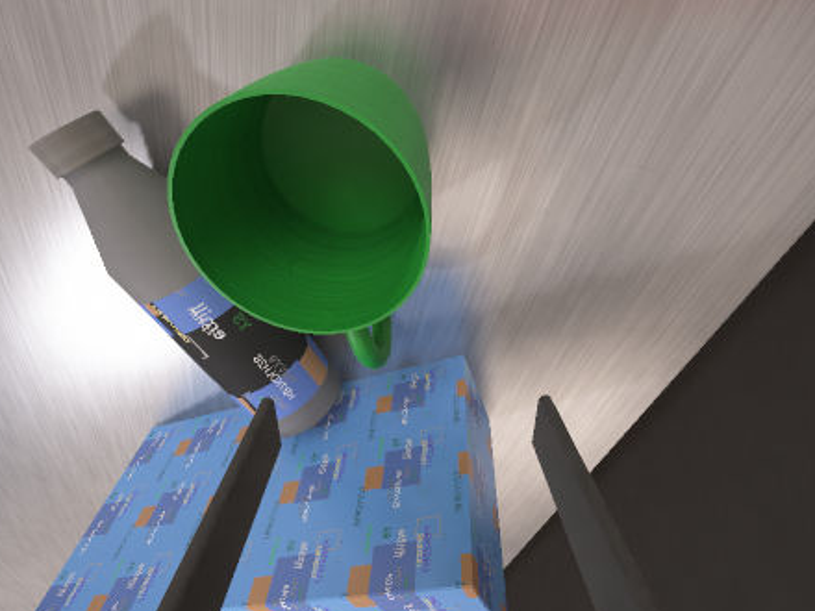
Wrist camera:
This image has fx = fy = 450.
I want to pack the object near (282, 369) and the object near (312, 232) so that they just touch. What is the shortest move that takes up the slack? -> Around 2.2 cm
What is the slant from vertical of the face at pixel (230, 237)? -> Around 1°
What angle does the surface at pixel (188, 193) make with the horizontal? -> Around 90°
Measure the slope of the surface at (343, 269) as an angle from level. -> Around 87°
